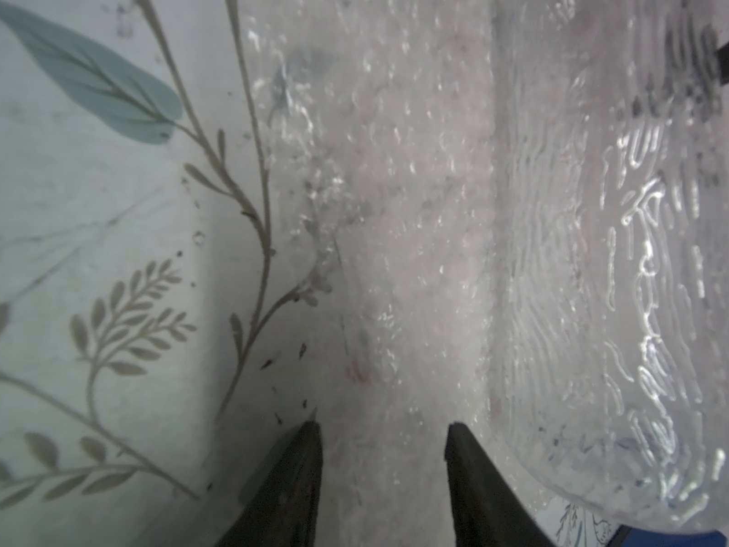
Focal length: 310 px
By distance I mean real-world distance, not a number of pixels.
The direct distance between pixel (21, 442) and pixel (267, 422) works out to 4.9 cm.
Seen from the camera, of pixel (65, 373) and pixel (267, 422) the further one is pixel (267, 422).
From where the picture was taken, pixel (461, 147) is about 13.2 cm away.
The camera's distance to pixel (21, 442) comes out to 6.7 cm.
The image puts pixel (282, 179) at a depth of 9.1 cm.
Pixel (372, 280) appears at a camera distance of 11.0 cm.
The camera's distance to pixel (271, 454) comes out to 9.4 cm.
